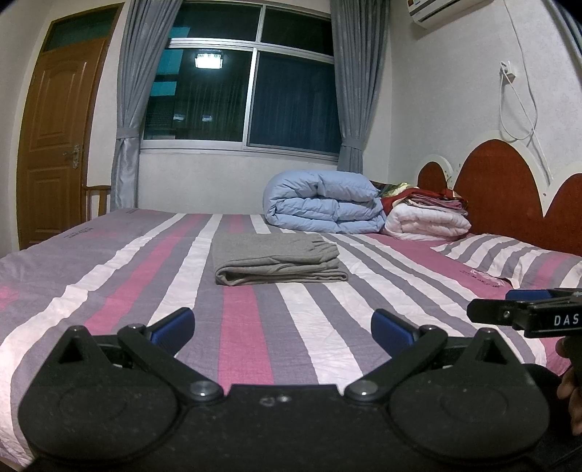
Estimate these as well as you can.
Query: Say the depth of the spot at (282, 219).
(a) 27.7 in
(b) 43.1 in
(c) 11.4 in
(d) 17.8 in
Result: b
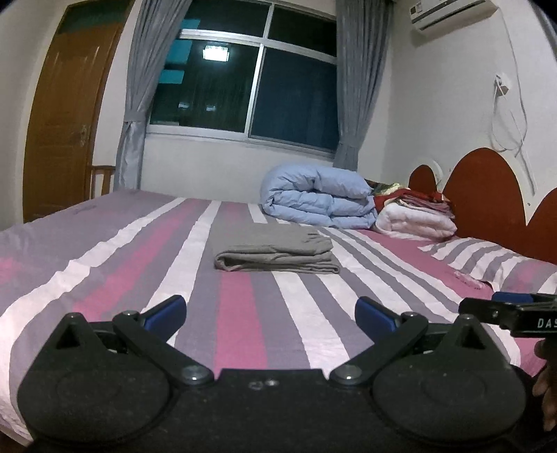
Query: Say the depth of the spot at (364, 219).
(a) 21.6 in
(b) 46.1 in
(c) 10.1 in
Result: b
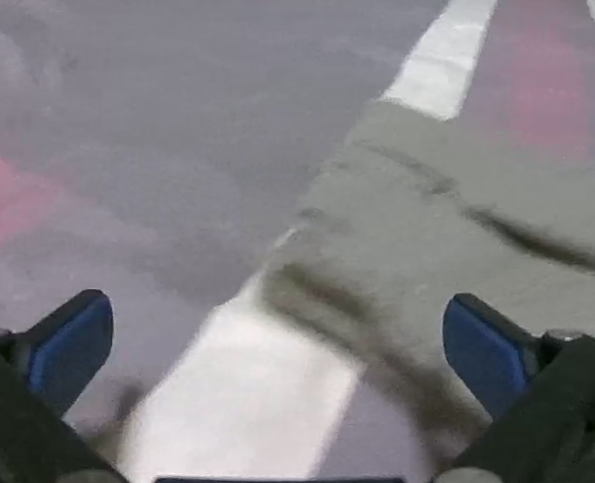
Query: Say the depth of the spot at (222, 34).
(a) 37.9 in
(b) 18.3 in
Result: b
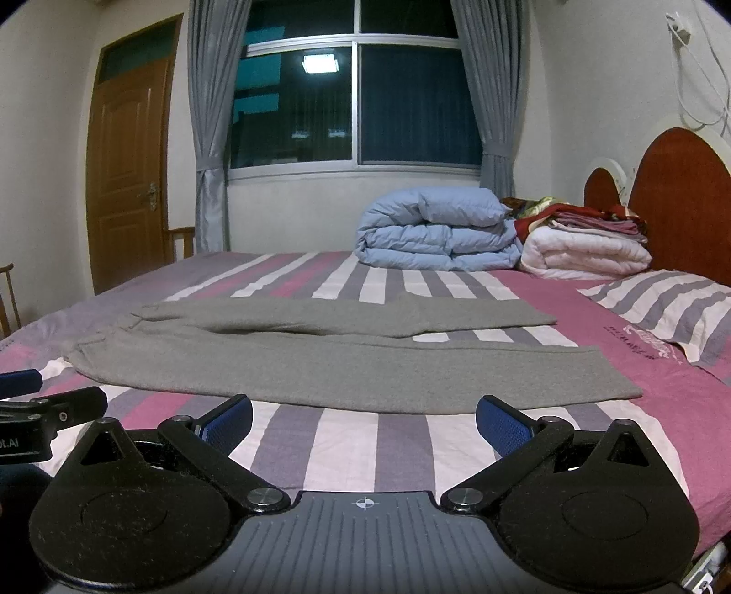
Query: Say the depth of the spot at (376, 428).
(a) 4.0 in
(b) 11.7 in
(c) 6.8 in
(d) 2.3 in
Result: b
